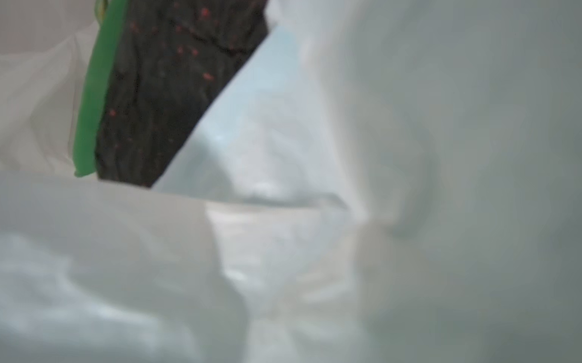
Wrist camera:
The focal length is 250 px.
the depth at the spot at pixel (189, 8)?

6.7 cm.

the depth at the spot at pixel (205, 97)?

6.5 cm.

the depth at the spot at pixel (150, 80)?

6.9 cm.

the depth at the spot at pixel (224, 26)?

6.4 cm.

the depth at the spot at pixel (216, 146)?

6.3 cm.

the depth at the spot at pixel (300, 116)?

6.2 cm.

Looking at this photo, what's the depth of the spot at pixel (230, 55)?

6.4 cm.

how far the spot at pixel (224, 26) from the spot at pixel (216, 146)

2.7 cm.

